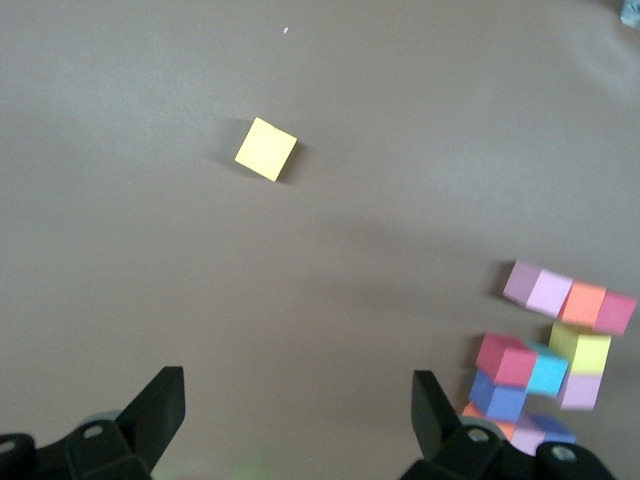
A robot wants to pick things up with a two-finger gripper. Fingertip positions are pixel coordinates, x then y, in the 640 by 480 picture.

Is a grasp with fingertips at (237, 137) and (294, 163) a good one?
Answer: Yes

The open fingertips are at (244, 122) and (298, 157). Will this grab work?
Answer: Yes

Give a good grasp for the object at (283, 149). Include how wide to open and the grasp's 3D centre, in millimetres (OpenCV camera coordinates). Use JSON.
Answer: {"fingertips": [[240, 135], [291, 164]], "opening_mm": 78, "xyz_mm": [-78, -130, 534]}

